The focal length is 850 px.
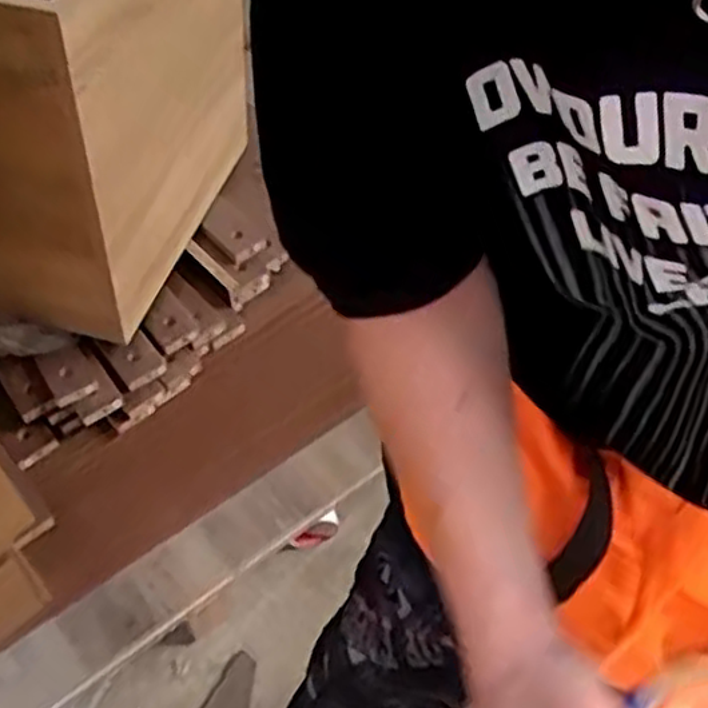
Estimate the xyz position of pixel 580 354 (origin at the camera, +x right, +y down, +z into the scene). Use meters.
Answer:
(0.115, 0.000, 0.442)

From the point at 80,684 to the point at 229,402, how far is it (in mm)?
449

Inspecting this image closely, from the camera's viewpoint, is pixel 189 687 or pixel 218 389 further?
pixel 189 687

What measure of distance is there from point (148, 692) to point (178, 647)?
0.248 feet

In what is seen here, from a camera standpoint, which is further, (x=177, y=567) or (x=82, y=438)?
(x=177, y=567)

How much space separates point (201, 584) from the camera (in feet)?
3.826

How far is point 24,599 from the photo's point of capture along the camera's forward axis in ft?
2.612

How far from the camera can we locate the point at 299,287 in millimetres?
1093

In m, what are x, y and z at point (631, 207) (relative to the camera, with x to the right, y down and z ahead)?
(0.093, -0.049, 0.289)

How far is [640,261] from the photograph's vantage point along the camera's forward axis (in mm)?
316

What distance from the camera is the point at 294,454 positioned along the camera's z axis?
1269 mm

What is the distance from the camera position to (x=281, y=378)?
1117 mm

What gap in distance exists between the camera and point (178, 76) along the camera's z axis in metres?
0.903

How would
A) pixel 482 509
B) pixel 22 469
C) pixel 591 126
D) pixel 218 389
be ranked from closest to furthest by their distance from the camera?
pixel 591 126 → pixel 482 509 → pixel 22 469 → pixel 218 389

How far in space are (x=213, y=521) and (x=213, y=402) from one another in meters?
0.239

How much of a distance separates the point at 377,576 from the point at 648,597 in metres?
0.255

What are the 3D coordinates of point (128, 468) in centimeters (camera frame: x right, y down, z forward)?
(-27.1, 13.7, 102.3)

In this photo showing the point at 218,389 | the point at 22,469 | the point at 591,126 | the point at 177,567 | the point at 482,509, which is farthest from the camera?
the point at 177,567

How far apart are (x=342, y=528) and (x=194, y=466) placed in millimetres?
319

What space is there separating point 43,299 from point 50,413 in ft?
0.419

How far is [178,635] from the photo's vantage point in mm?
1222

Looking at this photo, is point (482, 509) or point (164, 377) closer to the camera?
point (482, 509)

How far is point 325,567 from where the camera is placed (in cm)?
131.3
